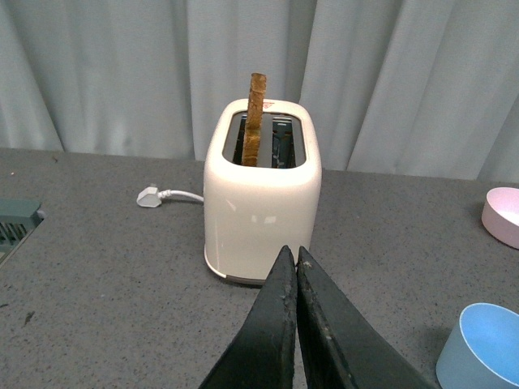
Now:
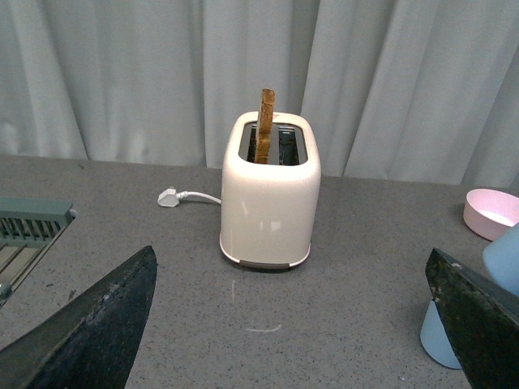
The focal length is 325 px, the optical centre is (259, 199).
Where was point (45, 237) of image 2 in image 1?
[12, 240]
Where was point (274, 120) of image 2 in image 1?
[268, 109]
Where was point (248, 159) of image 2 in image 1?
[234, 159]
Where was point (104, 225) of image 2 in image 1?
[74, 230]
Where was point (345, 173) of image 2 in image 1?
[348, 166]
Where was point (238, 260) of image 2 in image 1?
[224, 275]
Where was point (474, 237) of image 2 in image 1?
[494, 242]
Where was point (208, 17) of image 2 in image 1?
out of view
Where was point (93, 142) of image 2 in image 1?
[69, 131]
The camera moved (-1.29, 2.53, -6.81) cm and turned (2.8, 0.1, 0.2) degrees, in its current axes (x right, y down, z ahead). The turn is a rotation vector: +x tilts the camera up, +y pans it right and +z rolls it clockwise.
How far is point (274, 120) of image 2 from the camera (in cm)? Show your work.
Match in image 1: (268, 109)
Lens distortion: small
Without the rotation = (268, 109) rotated by (-2.8, -0.1, -0.2) degrees = (267, 126)
Shift in x = 267 − 274 = -7 px, too small to triangulate
Depth by eye ≈ 52.0 cm
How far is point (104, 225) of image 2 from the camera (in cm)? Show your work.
Match in image 1: (74, 230)
Lens distortion: small
Without the rotation = (74, 230) rotated by (-2.8, -0.1, -0.2) degrees = (72, 247)
Shift in x = 72 − 104 = -32 px
Pixels from centre = 72 − 259 = -187 px
Depth = (focal length × move right − pixels from centre × move ahead) / shift = (325 × (-1.29) − (-187) × (-6.81)) / (-32) = (-419.25 − 1273.47) / (-32) = -1692.72 / (-32) = 52.9 cm
